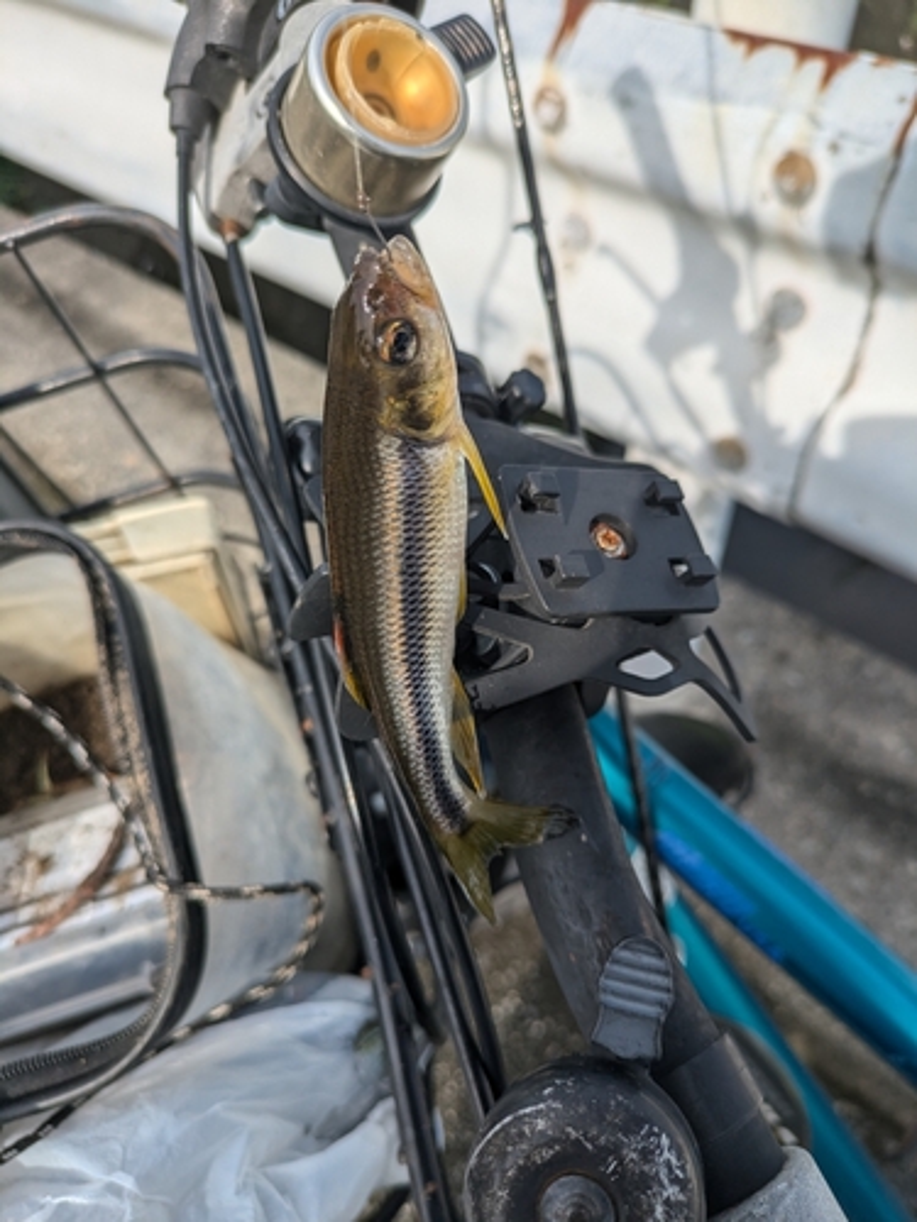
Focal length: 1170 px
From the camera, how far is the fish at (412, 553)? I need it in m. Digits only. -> 0.223
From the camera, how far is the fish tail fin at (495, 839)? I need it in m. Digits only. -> 0.232
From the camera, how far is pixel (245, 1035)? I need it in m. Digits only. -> 0.303
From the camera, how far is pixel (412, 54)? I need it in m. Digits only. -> 0.245
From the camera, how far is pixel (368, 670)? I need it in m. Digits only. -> 0.229
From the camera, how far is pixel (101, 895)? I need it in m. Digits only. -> 0.328
